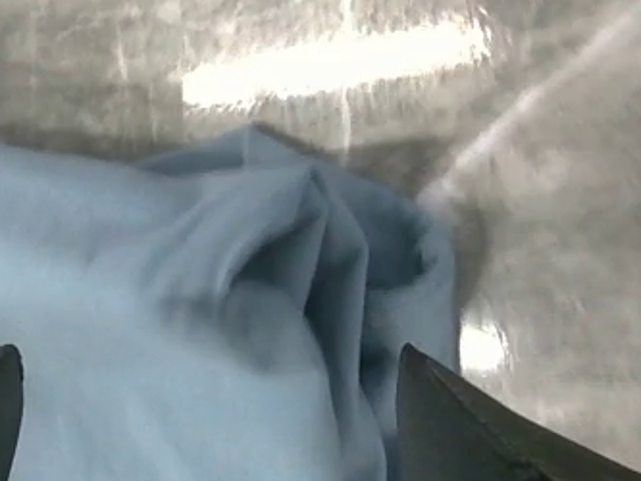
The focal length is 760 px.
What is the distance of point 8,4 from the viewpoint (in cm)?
24.5

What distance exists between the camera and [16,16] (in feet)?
0.803

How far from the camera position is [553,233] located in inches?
7.60

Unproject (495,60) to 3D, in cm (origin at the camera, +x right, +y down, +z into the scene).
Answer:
(4.1, -4.3, 18.8)

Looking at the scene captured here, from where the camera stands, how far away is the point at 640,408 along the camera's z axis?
19.5 cm

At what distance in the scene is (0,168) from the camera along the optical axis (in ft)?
0.703

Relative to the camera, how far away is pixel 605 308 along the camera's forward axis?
0.192 m

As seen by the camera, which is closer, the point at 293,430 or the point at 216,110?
the point at 293,430

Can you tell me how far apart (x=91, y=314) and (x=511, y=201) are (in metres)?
0.114

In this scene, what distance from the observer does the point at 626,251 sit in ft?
0.614

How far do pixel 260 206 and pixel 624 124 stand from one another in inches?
3.33

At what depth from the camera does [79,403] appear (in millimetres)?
222

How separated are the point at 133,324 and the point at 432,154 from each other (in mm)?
89

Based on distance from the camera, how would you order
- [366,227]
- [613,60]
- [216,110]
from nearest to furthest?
1. [613,60]
2. [366,227]
3. [216,110]

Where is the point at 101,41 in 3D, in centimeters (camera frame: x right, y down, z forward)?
(-6.9, -6.3, 23.3)

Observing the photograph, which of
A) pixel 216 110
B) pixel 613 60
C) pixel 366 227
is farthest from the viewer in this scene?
pixel 216 110

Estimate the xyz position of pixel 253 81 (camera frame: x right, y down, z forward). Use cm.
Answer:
(-2.0, -4.5, 21.6)

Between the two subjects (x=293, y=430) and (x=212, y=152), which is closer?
(x=293, y=430)

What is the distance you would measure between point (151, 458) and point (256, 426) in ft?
0.146

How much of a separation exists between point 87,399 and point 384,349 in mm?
91

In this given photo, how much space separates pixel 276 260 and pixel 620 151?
83 mm

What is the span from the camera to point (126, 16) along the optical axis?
0.227 m

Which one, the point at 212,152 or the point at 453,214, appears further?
the point at 212,152
